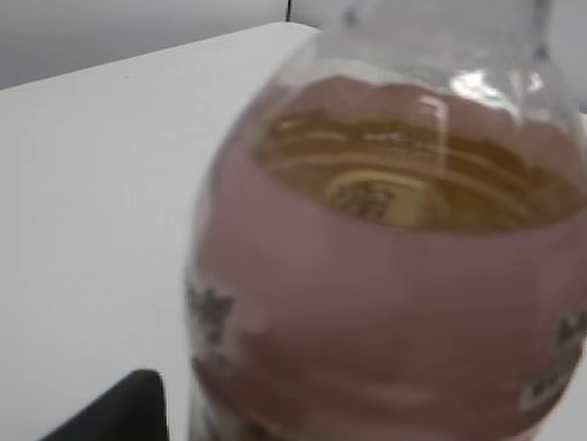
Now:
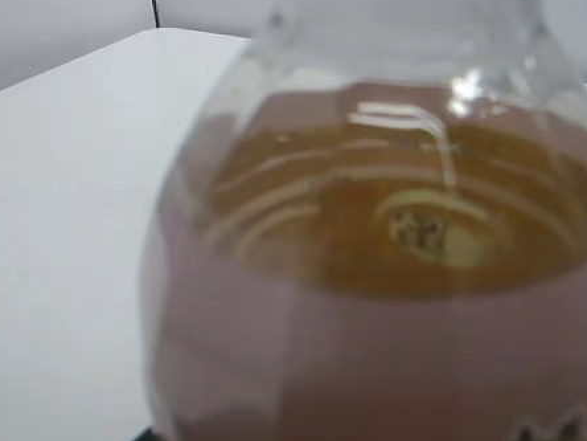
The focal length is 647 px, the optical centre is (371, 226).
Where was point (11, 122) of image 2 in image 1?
[167, 81]
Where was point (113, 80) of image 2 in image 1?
[252, 61]
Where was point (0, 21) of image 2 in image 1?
out of view
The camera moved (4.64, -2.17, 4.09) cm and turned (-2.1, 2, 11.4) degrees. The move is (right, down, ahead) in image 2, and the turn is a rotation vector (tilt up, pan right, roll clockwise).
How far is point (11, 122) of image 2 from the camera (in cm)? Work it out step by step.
Match in image 1: (167, 81)
Lens distortion: small
Without the rotation = (167, 81) rotated by (2.1, -2, -11.4) degrees = (113, 101)
Parallax in x = 113 − 11 = 102 px
Pixels from centre = 113 − 371 = -258 px
Depth = (focal length × move right − pixels from centre × move ahead) ÷ parallax = (647 × 4.64 − (-258) × 4.09) ÷ 102 = (3002.08 − (-1055.22)) ÷ 102 = 4057.3 ÷ 102 = 39.8 cm
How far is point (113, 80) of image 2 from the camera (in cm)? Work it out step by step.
Match in image 1: (252, 61)
Lens distortion: small
Without the rotation = (252, 61) rotated by (2.1, -2, -11.4) degrees = (194, 64)
Parallax in x = 194 − 113 = 81 px
Pixels from centre = 194 − 371 = -177 px
Depth = (focal length × move right − pixels from centre × move ahead) ÷ parallax = (647 × 4.64 − (-177) × 4.09) ÷ 81 = (3002.08 − (-723.93)) ÷ 81 = 3726.01 ÷ 81 = 46.0 cm
